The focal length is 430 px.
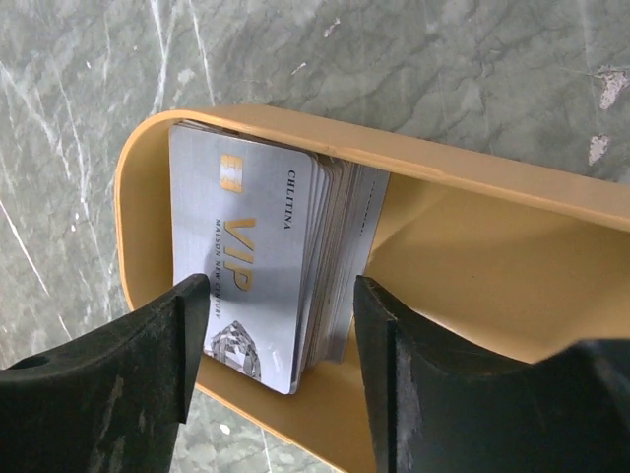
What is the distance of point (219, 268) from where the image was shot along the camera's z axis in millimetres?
145

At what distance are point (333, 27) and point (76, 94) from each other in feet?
0.470

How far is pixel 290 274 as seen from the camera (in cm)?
13.1

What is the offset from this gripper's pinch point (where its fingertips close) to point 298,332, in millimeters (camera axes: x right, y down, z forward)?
(7, 13, -9)

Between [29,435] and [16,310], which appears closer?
[29,435]

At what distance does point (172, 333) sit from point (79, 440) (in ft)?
0.159

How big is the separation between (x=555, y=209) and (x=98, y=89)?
19.9 centimetres

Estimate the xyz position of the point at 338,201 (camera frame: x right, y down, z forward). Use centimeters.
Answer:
(0.7, -1.0, 12.6)

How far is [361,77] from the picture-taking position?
137 mm

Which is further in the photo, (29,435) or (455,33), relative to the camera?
(455,33)

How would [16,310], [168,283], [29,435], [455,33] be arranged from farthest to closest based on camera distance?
[16,310] → [168,283] → [455,33] → [29,435]

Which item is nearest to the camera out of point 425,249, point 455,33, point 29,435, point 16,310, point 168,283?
point 29,435

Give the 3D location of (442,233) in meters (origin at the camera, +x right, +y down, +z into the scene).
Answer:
(0.041, -0.001, 0.140)

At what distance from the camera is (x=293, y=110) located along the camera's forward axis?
14.1 centimetres

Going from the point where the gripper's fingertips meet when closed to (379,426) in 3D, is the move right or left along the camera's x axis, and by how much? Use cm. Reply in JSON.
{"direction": "right", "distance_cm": 2.7}

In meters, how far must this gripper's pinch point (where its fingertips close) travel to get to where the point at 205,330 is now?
0.031

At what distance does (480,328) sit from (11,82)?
268 millimetres

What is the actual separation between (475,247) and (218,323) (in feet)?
0.302

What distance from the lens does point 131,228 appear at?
5.99 inches

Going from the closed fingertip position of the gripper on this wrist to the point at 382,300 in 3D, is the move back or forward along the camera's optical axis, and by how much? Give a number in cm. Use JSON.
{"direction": "back", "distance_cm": 3.1}

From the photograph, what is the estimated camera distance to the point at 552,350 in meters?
0.135

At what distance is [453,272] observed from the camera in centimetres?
14.3

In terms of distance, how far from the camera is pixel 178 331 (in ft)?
0.377

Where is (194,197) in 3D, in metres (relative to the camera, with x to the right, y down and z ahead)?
(-0.040, -0.013, 0.140)

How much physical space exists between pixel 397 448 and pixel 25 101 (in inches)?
10.15

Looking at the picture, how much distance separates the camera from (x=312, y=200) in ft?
0.393

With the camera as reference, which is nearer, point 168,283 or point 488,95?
point 488,95
